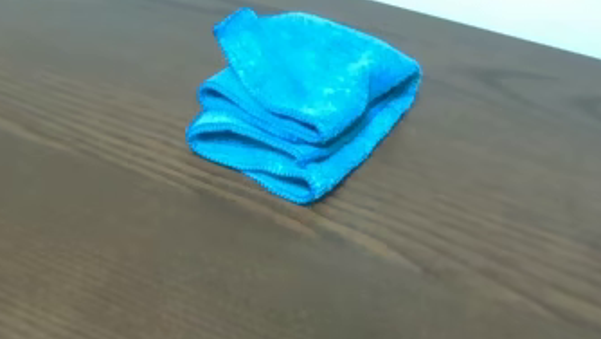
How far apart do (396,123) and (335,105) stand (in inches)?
3.06

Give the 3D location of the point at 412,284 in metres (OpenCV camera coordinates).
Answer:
(0.060, 0.062, 0.314)

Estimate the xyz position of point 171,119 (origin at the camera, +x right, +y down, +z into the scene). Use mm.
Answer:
(-90, -33, 409)

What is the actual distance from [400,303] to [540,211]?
0.436 feet

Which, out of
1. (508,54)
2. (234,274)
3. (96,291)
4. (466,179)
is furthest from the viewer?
(508,54)

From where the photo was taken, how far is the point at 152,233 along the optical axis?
320 millimetres

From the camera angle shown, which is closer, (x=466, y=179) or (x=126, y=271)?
(x=126, y=271)

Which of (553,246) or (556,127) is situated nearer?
(553,246)

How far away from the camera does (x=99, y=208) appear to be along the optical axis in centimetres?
33.1

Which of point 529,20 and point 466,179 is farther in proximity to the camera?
point 529,20

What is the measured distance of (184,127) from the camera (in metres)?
0.404

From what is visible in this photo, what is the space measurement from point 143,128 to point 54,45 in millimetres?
138

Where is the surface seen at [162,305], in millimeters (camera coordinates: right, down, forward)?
(-68, 67, 281)

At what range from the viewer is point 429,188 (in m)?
0.384

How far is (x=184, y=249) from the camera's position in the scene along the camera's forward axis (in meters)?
0.313

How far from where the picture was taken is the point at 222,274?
302 millimetres

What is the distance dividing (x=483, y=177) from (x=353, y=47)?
0.126 metres

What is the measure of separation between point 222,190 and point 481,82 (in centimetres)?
26.4

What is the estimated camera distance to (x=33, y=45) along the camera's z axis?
1.538 ft

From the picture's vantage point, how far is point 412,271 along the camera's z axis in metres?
0.322

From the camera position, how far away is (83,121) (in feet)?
1.300

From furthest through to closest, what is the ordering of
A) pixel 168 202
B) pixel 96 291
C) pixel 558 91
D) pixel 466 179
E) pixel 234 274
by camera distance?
pixel 558 91, pixel 466 179, pixel 168 202, pixel 234 274, pixel 96 291

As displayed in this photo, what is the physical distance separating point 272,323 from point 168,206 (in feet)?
0.333
